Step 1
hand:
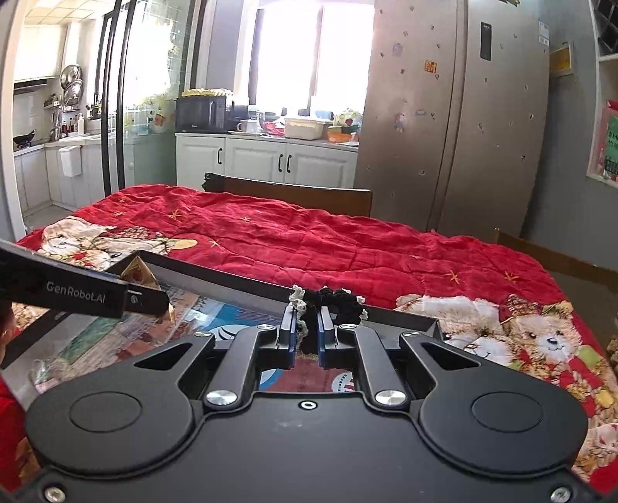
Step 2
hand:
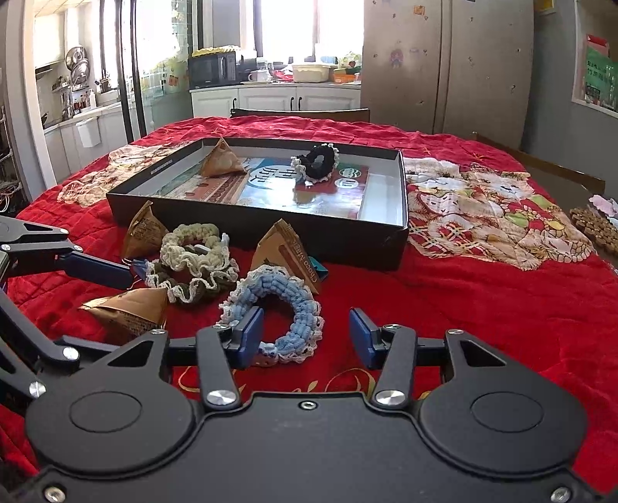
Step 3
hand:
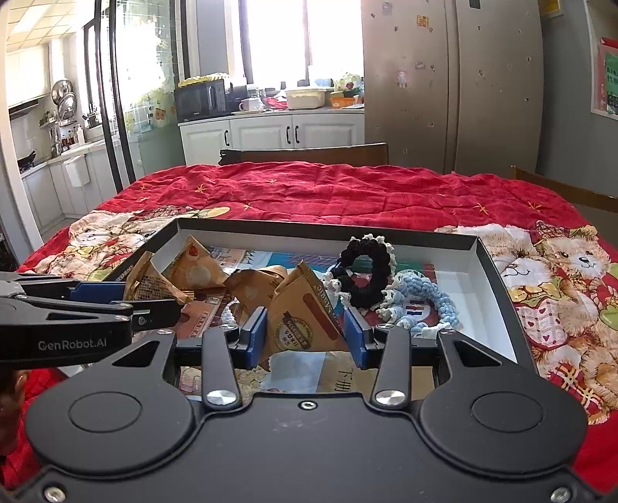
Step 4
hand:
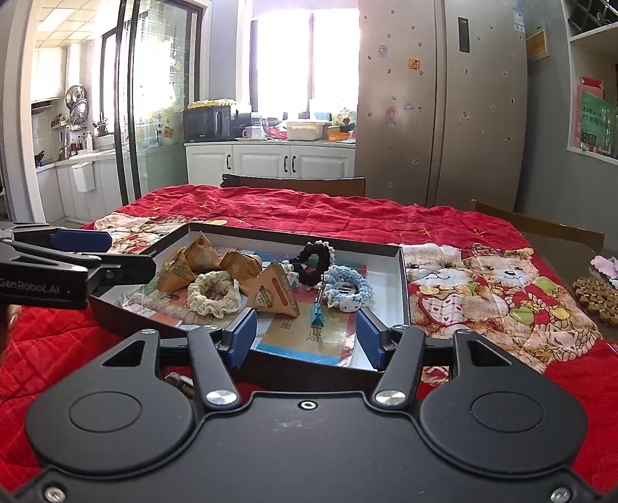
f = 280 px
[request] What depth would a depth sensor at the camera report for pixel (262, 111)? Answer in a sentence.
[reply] Pixel (262, 111) sits 224.8cm from the camera.
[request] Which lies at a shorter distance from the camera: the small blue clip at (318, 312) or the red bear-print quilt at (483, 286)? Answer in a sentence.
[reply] In this photo, of the small blue clip at (318, 312) and the red bear-print quilt at (483, 286), the one closer to the camera is the small blue clip.
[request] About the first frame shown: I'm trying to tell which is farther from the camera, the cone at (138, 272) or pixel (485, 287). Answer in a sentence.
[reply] Of the cone at (138, 272) and pixel (485, 287), the one sitting further away is pixel (485, 287).
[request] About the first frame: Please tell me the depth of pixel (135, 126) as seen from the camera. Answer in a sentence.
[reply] The depth of pixel (135, 126) is 165.4cm.
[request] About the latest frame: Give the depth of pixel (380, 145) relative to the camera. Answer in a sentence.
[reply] Judging by eye, pixel (380, 145) is 135.4cm from the camera.
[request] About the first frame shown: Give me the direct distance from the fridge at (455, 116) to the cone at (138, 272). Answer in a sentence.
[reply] The distance of the fridge at (455, 116) from the cone at (138, 272) is about 133.1cm.
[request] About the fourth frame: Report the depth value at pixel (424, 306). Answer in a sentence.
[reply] Pixel (424, 306) is at a depth of 30.1cm.
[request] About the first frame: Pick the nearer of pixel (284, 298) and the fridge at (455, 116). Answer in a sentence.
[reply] Between pixel (284, 298) and the fridge at (455, 116), the one more in the foreground is pixel (284, 298).
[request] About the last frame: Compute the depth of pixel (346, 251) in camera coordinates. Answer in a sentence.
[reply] Pixel (346, 251) sits 37.9cm from the camera.
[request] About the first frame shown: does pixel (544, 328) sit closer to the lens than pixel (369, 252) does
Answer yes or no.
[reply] yes
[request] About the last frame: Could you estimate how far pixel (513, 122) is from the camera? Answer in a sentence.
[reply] The scene depth at pixel (513, 122) is 108.8cm.
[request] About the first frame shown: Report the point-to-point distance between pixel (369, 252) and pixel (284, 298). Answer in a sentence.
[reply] The segment joining pixel (369, 252) and pixel (284, 298) has a length of 20.7cm.
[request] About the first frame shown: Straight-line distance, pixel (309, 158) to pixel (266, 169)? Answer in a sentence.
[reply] In the real scene, pixel (309, 158) and pixel (266, 169) are separated by 29.2cm, point to point.
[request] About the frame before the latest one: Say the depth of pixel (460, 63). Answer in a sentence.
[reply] The scene depth at pixel (460, 63) is 96.6cm.
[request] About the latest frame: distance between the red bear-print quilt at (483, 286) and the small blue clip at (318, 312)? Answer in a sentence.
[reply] In the real scene, the red bear-print quilt at (483, 286) and the small blue clip at (318, 312) are separated by 23.6cm, point to point.
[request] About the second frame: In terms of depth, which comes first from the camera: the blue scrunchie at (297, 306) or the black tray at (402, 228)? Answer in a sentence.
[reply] In the depth comparison of the blue scrunchie at (297, 306) and the black tray at (402, 228), the closer one is the blue scrunchie.
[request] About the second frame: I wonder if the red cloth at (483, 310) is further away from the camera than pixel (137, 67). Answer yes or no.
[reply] no
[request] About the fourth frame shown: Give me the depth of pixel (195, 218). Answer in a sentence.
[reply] Measured from the camera, pixel (195, 218) is 55.3cm away.
